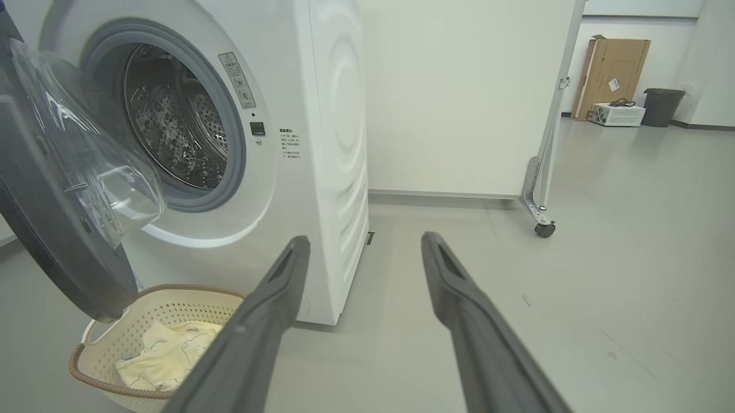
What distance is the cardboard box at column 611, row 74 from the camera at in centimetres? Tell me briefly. Close to 243.4 cm.
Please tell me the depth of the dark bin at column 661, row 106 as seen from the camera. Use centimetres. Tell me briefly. Roughly 235.3 cm from the viewpoint.
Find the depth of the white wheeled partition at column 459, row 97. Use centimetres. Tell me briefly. Maybe 97.6 cm.
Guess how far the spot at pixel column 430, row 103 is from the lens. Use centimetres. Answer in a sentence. It's about 99.6 cm away.
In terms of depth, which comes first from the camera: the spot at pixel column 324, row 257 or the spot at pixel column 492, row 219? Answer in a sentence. Pretty sure it's the spot at pixel column 324, row 257.
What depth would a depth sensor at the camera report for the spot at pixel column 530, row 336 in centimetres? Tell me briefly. Approximately 63.7 cm.
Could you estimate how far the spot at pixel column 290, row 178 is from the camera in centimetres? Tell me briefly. Looks like 47.8 cm.
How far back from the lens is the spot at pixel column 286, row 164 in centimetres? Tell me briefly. About 46.6 cm.
